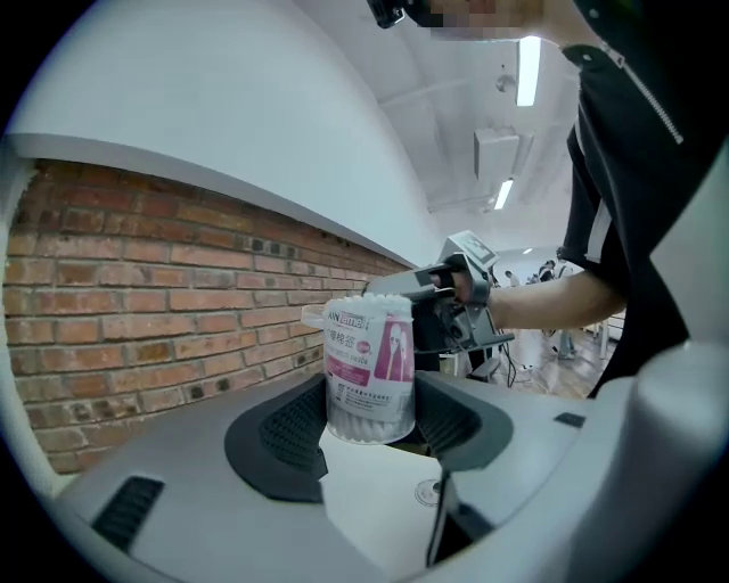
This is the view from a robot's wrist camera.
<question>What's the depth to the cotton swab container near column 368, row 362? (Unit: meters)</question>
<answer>0.076</answer>
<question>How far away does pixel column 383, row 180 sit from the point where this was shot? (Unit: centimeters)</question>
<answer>110.3</answer>
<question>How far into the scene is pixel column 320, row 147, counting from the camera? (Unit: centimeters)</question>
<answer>54.6</answer>
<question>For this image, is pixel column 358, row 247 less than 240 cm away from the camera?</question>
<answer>Yes</answer>
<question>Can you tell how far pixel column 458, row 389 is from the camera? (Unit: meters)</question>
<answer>0.062</answer>
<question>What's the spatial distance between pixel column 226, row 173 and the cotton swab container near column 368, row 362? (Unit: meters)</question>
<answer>0.473</answer>
